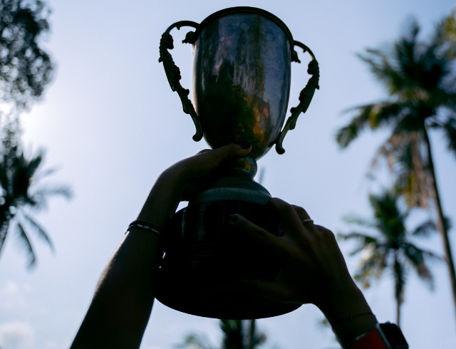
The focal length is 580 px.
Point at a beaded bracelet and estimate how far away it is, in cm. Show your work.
Position in the image: (353, 316)
Edges: (334, 321), (372, 313)
Apparent span = √((372 - 334)² + (321 - 313)²) = 39 px
True span ≈ 4.8 cm
Depth = focal length · true span / apparent span = 580 · 4.8 / 39 = 71.4 cm
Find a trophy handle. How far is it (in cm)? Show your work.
Position in the image: (175, 70)
Edges: (169, 26), (195, 140)
Apparent span = √((195 - 169)² + (140 - 26)²) = 117 px
True span ≈ 19.0 cm
Depth = focal length · true span / apparent span = 580 · 19.0 / 117 = 94.2 cm
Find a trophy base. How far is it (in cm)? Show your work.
Position in the image: (218, 261)
Edges: (212, 193), (224, 317)
Apparent span = √((224 - 212)² + (317 - 193)²) = 125 px
True span ≈ 17.0 cm
Depth = focal length · true span / apparent span = 580 · 17.0 / 125 = 78.9 cm
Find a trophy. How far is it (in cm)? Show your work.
Position in the image: (223, 120)
Edges: (214, 317), (249, 7)
Apparent span = √((249 - 214)² + (317 - 7)²) = 312 px
True span ≈ 48.9 cm
Depth = focal length · true span / apparent span = 580 · 48.9 / 312 = 90.9 cm
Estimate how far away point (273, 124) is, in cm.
94.6
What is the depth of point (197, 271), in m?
0.772
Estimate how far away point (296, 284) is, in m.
0.722
